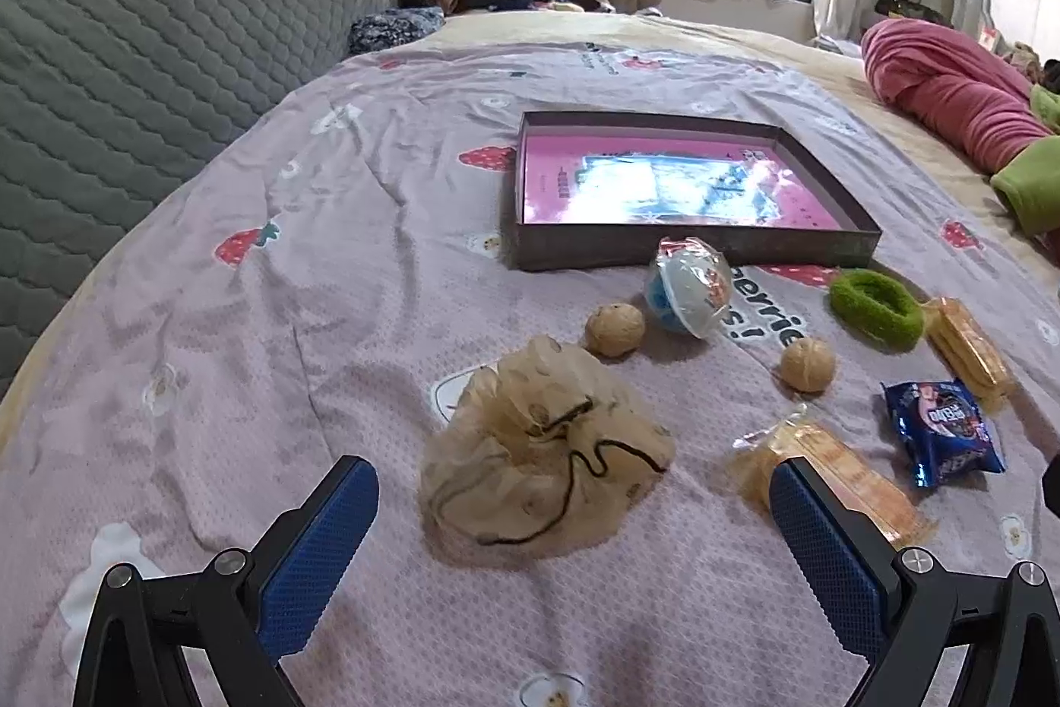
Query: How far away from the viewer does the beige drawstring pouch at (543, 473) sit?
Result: 16.8cm
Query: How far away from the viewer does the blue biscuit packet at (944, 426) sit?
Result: 18.7cm
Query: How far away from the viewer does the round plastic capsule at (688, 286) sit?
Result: 25.1cm
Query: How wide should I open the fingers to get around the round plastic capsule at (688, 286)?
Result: 4.8cm
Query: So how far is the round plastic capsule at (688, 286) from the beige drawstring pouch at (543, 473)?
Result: 13.4cm
